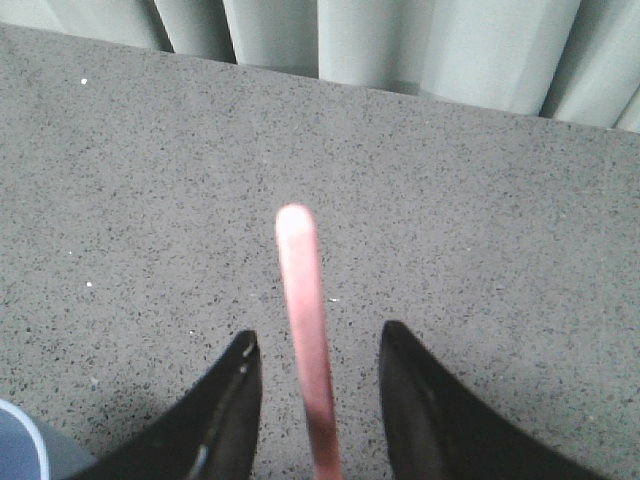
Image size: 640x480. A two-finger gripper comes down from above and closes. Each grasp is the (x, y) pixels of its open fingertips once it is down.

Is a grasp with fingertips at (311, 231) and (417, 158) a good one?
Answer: No

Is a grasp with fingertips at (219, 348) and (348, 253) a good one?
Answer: Yes

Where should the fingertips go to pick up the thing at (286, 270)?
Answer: [[242, 327], [374, 316]]

